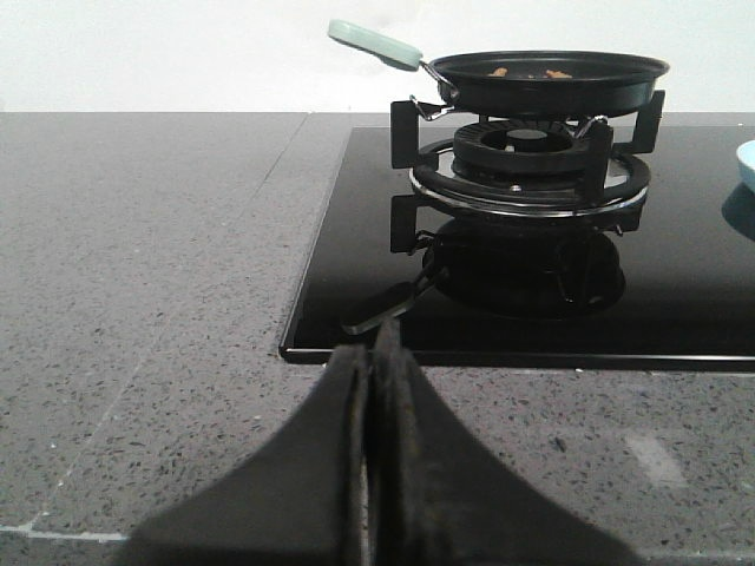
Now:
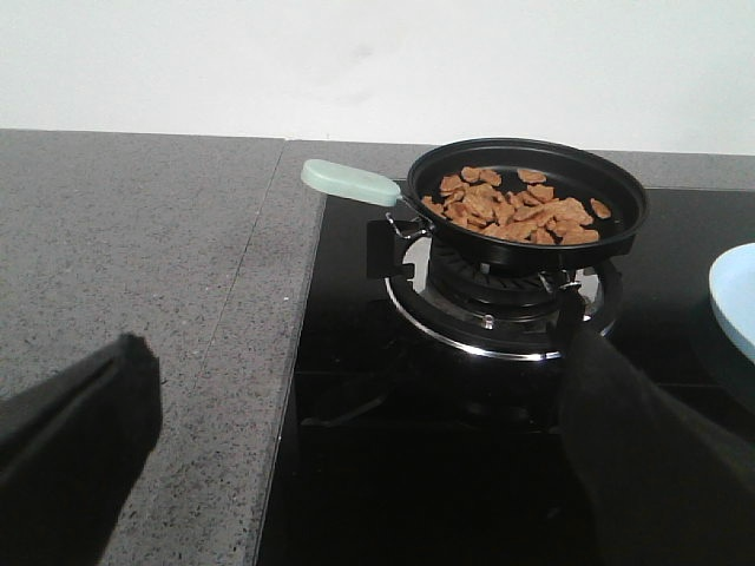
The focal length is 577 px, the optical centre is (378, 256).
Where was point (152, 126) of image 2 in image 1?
[182, 104]
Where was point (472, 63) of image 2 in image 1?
[485, 27]
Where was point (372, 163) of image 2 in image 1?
hidden
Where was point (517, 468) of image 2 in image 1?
[555, 280]
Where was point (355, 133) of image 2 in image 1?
[375, 104]
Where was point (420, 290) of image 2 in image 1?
[445, 177]
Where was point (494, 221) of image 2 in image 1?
hidden
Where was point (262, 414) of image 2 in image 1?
[291, 257]
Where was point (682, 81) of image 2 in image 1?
[688, 38]
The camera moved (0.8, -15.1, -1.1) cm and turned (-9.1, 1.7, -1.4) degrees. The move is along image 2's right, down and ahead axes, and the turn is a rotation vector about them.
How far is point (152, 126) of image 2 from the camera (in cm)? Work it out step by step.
In image 1: (182, 104)
Lens distortion: small
With the camera's turn undone = (182, 104) rotated by (9.1, -1.7, 1.4) degrees = (156, -7)
Disparity in y = -7 - 126 = -133 px
Pixels from centre = -7 - 256 = -263 px
Depth = (focal length * move down - pixels from centre * move ahead) / disparity = (577 * (-15.1) - (-263) * (-1.1)) / (-133) = (-8712.7 - 289.3) / (-133) = -9002 / (-133) = 67.7 cm
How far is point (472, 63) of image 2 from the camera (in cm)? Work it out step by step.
In image 1: (485, 27)
Lens distortion: small
With the camera's turn undone = (485, 27) rotated by (9.1, -1.7, 1.4) degrees = (482, -83)
Disparity in y = -83 - 63 = -146 px
Pixels from centre = -83 - 256 = -339 px
Depth = (focal length * move down - pixels from centre * move ahead) / disparity = (577 * (-15.1) - (-339) * (-1.1)) / (-146) = (-8712.7 - 372.9) / (-146) = -9085.6 / (-146) = 62.2 cm
